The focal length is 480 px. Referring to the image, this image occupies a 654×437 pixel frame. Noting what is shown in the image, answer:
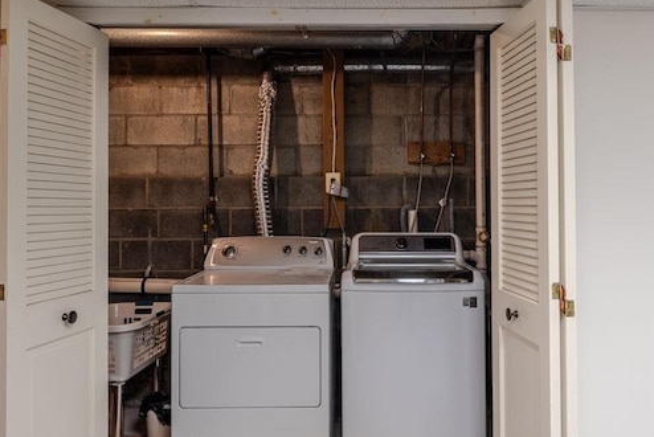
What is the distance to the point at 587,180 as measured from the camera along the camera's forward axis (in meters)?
1.77

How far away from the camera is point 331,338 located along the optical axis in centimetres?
236

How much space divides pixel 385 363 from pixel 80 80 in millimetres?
1674

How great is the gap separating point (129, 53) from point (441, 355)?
248 cm

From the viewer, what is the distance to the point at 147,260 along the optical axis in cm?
297

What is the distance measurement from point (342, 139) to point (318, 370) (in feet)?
4.40

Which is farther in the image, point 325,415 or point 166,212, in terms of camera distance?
point 166,212

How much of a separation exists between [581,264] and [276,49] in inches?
77.2

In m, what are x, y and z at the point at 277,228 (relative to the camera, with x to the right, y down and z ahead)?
(-0.30, 0.06, 2.94)

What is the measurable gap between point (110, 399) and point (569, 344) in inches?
86.6

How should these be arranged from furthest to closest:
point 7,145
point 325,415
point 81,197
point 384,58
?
point 384,58, point 325,415, point 81,197, point 7,145

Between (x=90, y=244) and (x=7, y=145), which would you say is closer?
(x=7, y=145)

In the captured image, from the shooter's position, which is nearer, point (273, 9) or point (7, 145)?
point (7, 145)

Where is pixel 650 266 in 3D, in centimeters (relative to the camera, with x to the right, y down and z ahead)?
(122, 18, 176)

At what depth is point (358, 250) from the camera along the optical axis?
2551 mm

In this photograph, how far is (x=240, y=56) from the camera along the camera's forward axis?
280 centimetres

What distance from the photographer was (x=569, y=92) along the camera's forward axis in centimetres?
138

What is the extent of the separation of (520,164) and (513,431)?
934 mm

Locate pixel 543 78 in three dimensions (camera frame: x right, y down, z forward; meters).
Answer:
(0.65, -0.42, 1.42)

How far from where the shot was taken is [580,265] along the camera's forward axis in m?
1.76

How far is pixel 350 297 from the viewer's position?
2.23m

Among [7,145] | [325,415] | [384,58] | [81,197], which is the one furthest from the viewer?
[384,58]

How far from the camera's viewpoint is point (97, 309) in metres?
1.76
